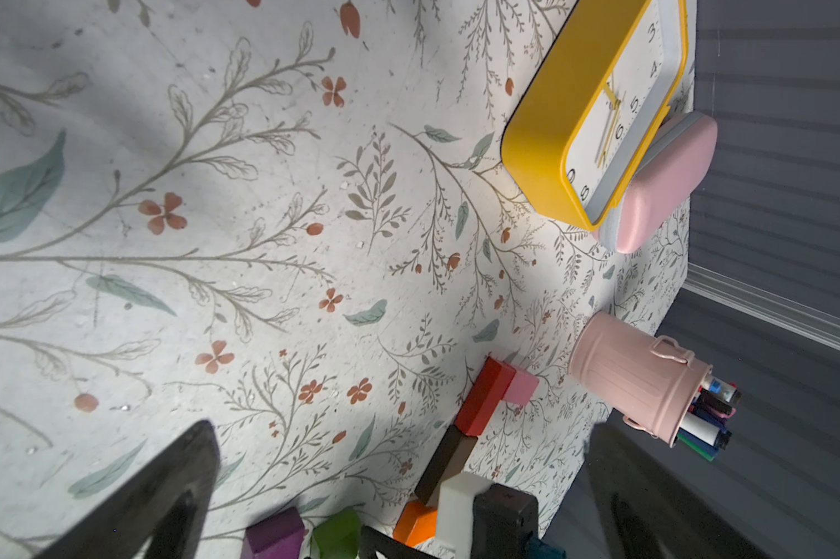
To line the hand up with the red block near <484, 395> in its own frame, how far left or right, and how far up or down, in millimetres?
In the tool frame, pointing the fingers straight at the red block near <484, 395> calls for a shift of 64 millimetres right and 159 millimetres down.
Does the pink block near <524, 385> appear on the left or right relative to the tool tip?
I'm going with right.
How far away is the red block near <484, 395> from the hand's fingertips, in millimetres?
It measures 228 millimetres.
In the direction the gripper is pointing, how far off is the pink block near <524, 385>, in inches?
7.0 inches forward.
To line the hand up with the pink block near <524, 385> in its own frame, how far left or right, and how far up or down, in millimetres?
Move the gripper 107 millimetres right and 181 millimetres down.
